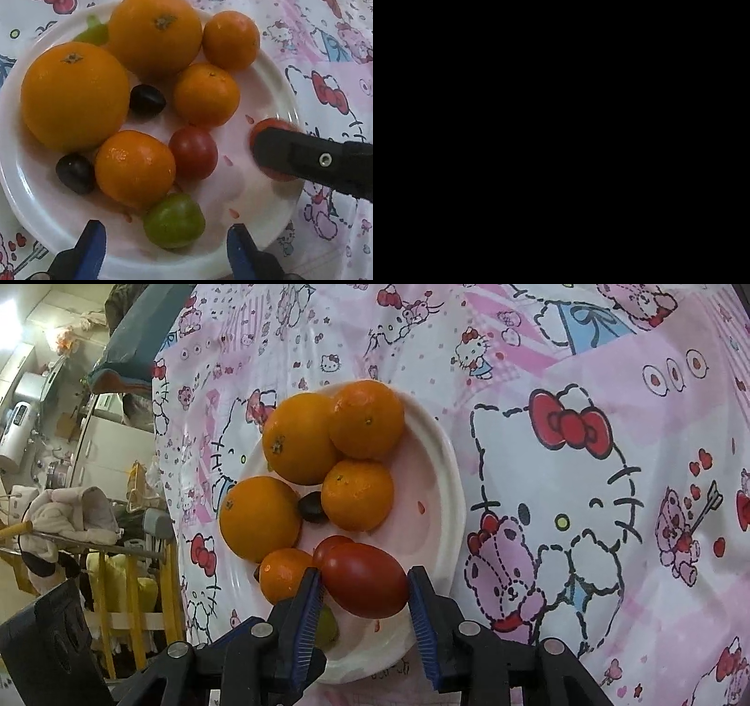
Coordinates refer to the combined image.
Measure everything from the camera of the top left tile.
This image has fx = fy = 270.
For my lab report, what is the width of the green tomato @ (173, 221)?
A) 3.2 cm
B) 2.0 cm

A

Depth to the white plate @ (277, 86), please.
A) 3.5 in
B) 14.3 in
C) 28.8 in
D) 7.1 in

D

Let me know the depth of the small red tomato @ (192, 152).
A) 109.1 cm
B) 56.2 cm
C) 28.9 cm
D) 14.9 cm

D

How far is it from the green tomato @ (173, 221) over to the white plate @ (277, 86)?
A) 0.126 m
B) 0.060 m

A

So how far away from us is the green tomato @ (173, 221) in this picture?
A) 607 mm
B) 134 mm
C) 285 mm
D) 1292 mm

B

